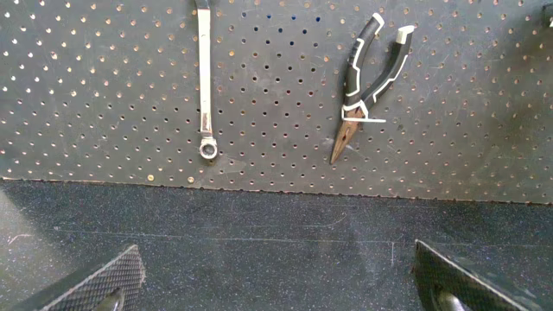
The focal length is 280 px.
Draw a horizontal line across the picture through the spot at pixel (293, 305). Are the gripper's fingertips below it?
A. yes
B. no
B.
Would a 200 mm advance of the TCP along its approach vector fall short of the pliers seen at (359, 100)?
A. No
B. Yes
B.
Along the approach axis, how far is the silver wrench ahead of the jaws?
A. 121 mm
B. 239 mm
B.
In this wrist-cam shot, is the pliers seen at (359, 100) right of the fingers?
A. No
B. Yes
B.
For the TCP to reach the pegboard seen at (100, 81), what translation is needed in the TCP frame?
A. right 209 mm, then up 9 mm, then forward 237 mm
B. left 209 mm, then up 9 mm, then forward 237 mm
B.
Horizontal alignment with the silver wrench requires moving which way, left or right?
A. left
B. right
A.
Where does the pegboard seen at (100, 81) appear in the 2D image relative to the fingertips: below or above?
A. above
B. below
A.
